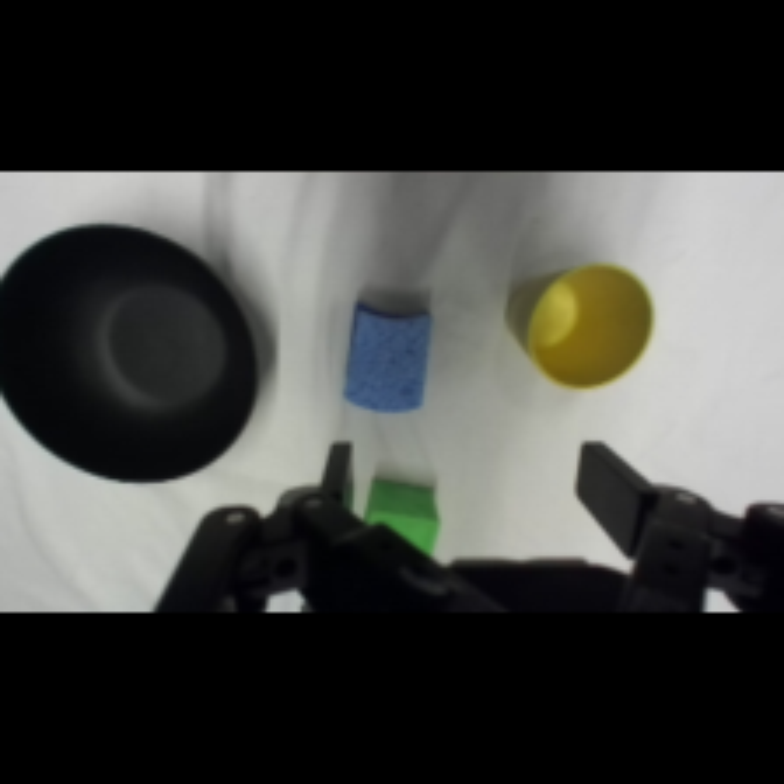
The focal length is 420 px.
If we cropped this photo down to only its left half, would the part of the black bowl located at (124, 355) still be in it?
Yes.
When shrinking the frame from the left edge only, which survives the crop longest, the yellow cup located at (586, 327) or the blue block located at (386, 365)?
The yellow cup.
